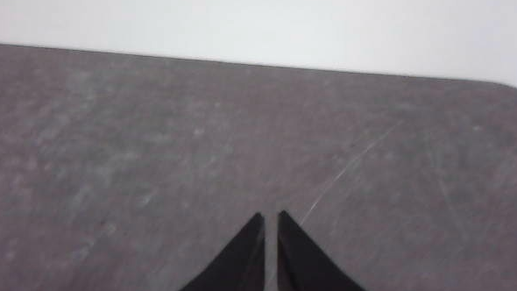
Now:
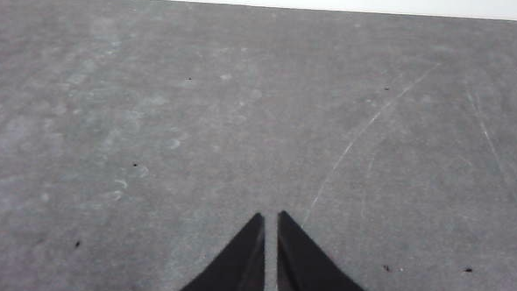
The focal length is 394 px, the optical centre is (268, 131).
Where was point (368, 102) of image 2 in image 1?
[334, 158]
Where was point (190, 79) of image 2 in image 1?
[164, 134]
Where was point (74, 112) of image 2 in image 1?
[45, 167]
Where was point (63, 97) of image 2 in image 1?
[35, 152]
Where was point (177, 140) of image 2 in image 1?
[147, 196]
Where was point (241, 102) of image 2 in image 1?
[213, 158]
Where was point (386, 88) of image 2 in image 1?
[352, 145]
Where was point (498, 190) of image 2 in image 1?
[455, 246]
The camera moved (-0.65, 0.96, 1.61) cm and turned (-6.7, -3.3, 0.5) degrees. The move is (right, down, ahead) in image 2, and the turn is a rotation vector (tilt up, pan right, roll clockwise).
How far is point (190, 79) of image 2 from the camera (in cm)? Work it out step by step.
In image 1: (164, 134)
Lens distortion: small
Without the rotation = (164, 134) rotated by (6.7, 3.3, -0.5) degrees = (187, 89)
Parallax in y = 89 − 79 = 10 px
Pixels from centre = 89 − 131 = -42 px
Depth = (focal length × move down − pixels from centre × move ahead) ÷ parallax = (394 × 0.96 − (-42) × 1.61) ÷ 10 = (378.24 − (-67.62)) ÷ 10 = 445.86 ÷ 10 = 44.6 cm
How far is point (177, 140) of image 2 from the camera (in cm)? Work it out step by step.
In image 1: (147, 196)
Lens distortion: small
Without the rotation = (147, 196) rotated by (6.7, 3.3, -0.5) degrees = (173, 150)
Parallax in y = 150 − 140 = 10 px
Pixels from centre = 150 − 131 = 19 px
Depth = (focal length × move down − pixels from centre × move ahead) ÷ parallax = (394 × 0.96 − 19 × 1.61) ÷ 10 = (378.24 − 30.59) ÷ 10 = 347.65 ÷ 10 = 34.8 cm
